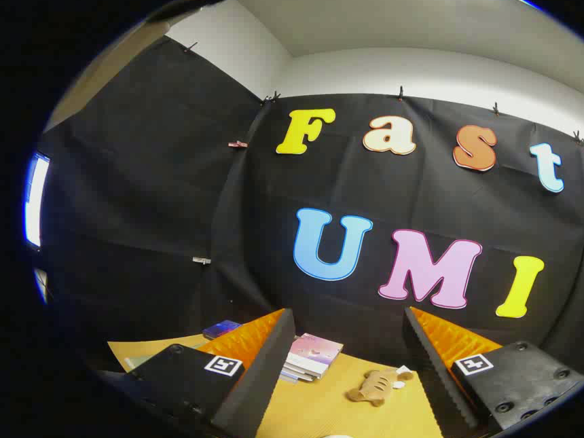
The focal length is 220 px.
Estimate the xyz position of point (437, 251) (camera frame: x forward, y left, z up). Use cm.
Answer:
(68.3, -52.7, -14.1)

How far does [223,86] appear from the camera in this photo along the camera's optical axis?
3.874 feet

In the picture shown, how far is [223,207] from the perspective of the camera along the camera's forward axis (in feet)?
4.177

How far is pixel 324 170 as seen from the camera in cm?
102.7

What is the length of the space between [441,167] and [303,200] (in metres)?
0.645

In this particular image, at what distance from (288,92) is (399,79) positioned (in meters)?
0.855

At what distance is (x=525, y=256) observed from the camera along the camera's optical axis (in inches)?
18.62

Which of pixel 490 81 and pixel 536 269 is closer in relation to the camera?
pixel 536 269

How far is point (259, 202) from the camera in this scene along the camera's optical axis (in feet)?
3.951

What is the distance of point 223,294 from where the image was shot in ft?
3.795

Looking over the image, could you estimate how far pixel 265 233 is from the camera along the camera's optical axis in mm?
1136

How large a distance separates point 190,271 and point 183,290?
0.127m

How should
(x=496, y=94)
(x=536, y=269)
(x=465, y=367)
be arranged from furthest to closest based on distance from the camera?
(x=496, y=94)
(x=536, y=269)
(x=465, y=367)

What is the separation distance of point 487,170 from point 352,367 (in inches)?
41.11

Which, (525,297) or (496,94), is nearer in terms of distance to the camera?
(525,297)

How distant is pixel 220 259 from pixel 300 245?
0.502 meters

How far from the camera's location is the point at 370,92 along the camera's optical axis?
107.6 centimetres

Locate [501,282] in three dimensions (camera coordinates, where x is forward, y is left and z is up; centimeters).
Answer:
(51.7, -74.9, -28.1)

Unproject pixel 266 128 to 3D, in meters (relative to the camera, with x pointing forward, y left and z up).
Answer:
(1.350, 0.199, 0.672)

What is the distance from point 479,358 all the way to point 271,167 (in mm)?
1253

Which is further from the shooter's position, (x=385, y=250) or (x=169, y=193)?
(x=169, y=193)

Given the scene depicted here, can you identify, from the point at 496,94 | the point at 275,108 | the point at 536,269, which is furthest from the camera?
the point at 275,108

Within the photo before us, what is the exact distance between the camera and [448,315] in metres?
0.608
